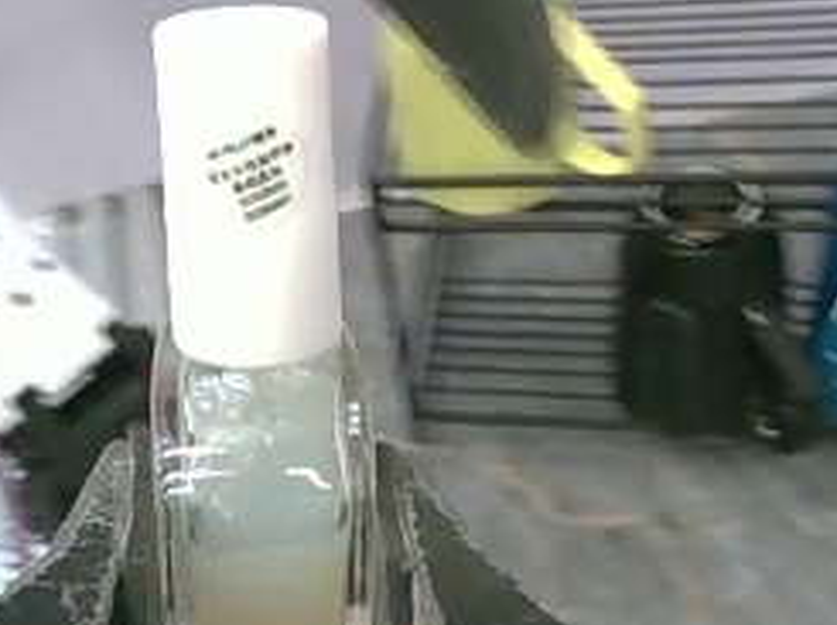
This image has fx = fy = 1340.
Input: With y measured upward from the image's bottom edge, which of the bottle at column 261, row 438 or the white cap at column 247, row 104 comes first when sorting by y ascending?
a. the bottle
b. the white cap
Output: a.
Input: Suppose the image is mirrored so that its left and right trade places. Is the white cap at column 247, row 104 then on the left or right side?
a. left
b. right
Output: b.
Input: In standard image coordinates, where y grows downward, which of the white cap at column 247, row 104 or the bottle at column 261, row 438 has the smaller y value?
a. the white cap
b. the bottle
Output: a.
